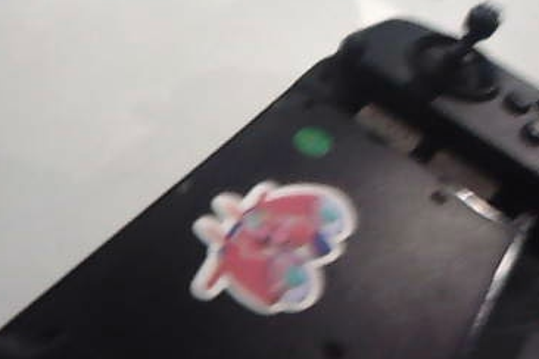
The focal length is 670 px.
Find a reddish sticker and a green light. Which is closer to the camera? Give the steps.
Reddish sticker: pixel (271, 244), depth ≈ 16.1 cm
Green light: pixel (311, 141), depth ≈ 18.7 cm
Compare the depths: 16.1 < 18.7
Closer: reddish sticker
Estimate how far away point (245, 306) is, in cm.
14.9
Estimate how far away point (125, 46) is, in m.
0.22
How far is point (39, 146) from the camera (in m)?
0.18
